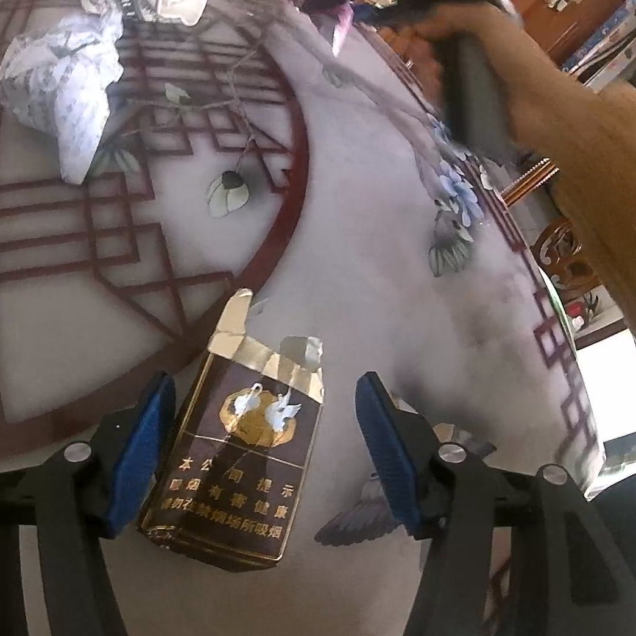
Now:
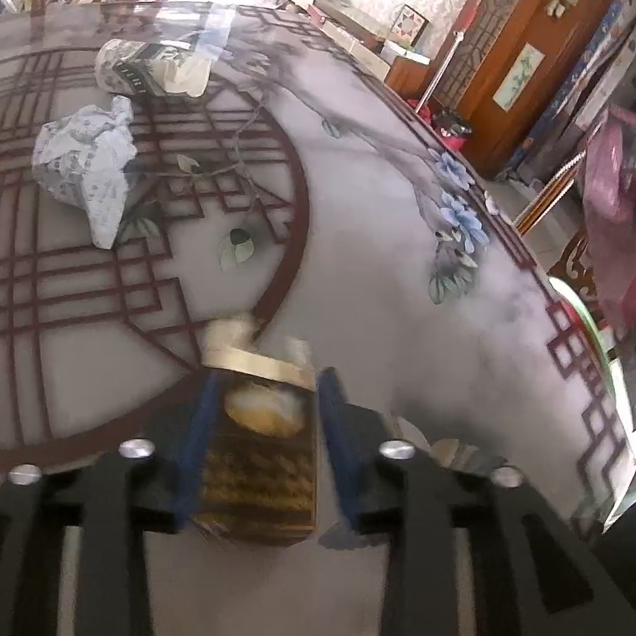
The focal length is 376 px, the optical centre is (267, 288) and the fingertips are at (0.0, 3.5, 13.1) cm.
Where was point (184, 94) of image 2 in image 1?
[178, 21]
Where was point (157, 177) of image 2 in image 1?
[141, 105]
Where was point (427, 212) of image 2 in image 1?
[427, 177]
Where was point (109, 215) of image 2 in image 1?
[83, 143]
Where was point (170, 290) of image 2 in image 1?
[150, 238]
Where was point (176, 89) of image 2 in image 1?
[170, 14]
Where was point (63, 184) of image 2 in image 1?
[31, 104]
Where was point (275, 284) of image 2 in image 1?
[272, 237]
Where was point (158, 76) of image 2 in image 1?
out of view
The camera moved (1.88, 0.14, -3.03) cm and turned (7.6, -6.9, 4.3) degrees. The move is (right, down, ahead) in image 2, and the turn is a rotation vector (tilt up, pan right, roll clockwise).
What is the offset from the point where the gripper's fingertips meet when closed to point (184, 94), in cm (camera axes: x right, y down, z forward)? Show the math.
Match in image 1: (178, 21)
Lens distortion: too large to triangulate
Estimated depth ~ 28.5 cm
Right of the camera ~ -7.0 cm
Down from the camera ~ -16.5 cm
From the fingertips = (right, down, depth) - fingertips = (-7.0, -16.5, 28.5) - (0.0, 3.5, 13.1) = (-7.0, -20.0, 15.4) cm
If I closed now, would that point be between the fingertips? no
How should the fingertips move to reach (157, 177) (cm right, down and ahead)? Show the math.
Match in image 1: (141, 105)
Lens distortion: too large to triangulate
Estimated depth ~ 23.7 cm
Right of the camera ~ -7.4 cm
Down from the camera ~ -7.4 cm
From the fingertips = (right, down, depth) - fingertips = (-7.4, -7.4, 23.7) - (0.0, 3.5, 13.1) = (-7.4, -10.9, 10.6) cm
If I closed now, would that point be between the fingertips? no
